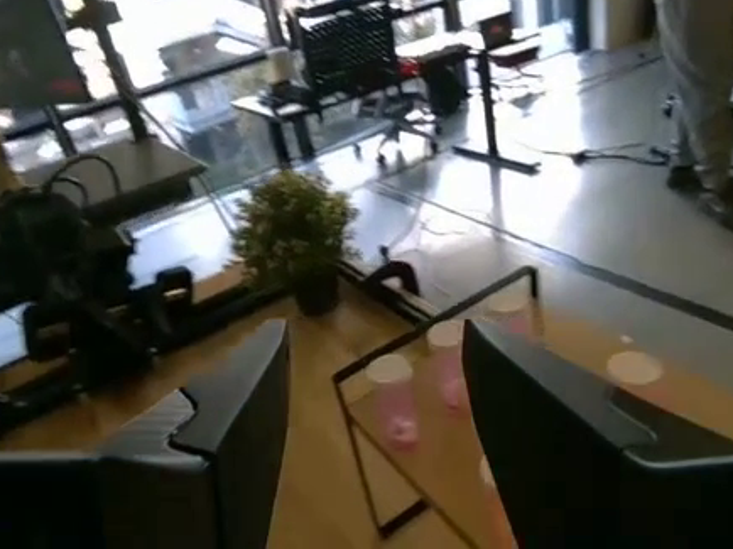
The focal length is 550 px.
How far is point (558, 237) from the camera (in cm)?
252.6
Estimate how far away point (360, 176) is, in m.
3.727
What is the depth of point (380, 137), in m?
4.118
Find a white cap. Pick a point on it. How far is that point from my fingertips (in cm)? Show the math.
Where the fingertips would meet: pixel (387, 339), depth ≈ 10.9 cm
White cap: pixel (387, 370), depth ≈ 34.4 cm
Forward = object depth - fingertip depth = 34.4 - 10.9 = 23.5 cm
Right of the fingertips ≈ 2.3 cm
Down from the fingertips ≈ 6.0 cm
Straight-line distance = √(forward² + right² + down²) = √(23.5² + 2.3² + 6.0²) = 24.4 cm
